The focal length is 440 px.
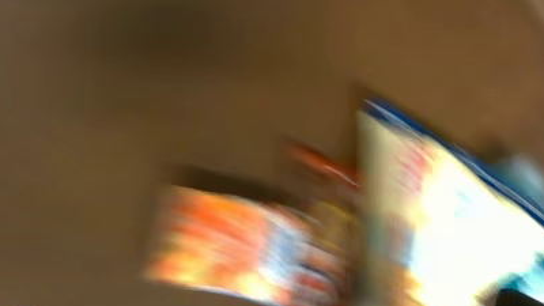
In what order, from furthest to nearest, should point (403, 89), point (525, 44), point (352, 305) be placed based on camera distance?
point (525, 44)
point (403, 89)
point (352, 305)

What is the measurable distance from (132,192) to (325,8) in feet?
0.644

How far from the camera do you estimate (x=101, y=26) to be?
11.44 inches

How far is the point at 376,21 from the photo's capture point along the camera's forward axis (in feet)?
1.145

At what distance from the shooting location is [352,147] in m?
0.319

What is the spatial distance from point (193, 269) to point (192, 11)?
0.577 feet

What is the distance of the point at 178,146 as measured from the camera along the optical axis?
0.936 ft

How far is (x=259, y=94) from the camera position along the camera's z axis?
309 millimetres

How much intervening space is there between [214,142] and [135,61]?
0.074 meters

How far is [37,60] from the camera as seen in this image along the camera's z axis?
27.4 centimetres

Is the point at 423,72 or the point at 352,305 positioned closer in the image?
the point at 352,305

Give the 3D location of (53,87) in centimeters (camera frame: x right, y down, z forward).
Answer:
(-13.7, -4.1, 27.3)

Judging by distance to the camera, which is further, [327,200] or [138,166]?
[327,200]

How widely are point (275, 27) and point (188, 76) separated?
75 mm

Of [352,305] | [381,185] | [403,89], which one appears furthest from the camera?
[403,89]

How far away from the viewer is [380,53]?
343 millimetres

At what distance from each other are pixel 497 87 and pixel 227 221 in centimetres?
24.8

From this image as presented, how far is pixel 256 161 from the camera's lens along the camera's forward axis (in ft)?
0.975

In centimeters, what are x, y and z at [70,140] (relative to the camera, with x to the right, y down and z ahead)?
(-12.5, -0.8, 26.8)

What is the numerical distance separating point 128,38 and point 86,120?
0.063 metres

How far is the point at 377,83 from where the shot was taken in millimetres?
336

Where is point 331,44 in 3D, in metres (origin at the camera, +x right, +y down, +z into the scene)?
(0.043, -0.080, 0.334)
